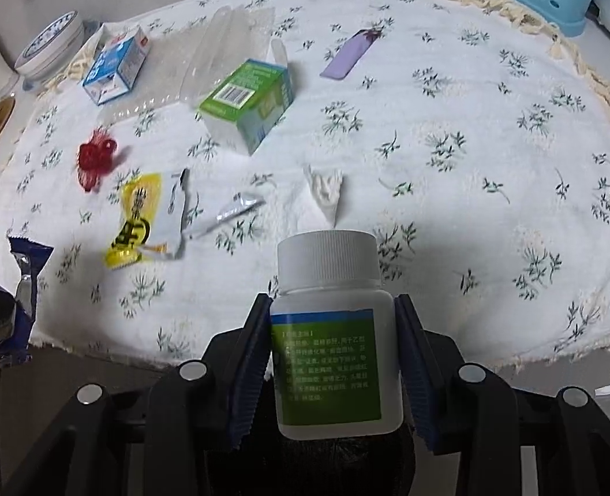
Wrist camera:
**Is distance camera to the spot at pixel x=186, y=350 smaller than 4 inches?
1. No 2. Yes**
1

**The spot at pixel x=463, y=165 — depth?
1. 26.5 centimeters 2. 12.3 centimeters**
1

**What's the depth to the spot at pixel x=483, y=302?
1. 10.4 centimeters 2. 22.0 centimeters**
2

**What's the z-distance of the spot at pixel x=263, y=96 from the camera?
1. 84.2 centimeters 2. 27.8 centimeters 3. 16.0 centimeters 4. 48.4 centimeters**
2

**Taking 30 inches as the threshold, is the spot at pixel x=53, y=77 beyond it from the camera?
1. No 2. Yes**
1

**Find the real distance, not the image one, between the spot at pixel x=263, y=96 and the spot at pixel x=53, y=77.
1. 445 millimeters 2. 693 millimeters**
1

